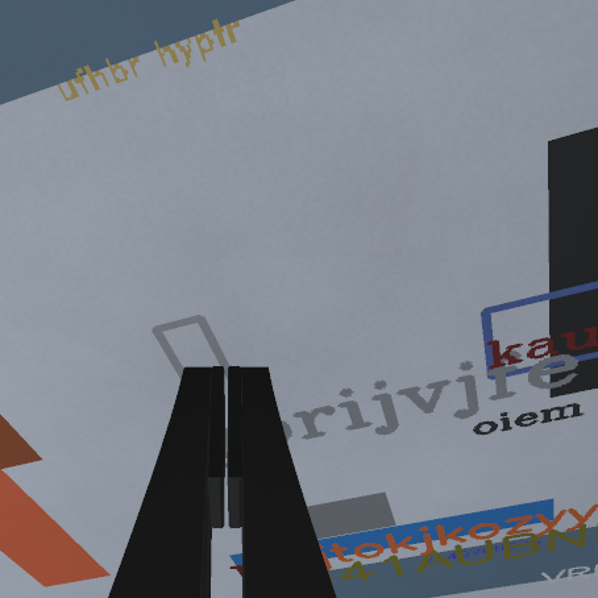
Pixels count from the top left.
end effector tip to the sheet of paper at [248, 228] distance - 3.3 centimeters
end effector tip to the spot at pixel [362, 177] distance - 4.6 centimeters
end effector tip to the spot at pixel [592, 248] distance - 6.4 centimeters
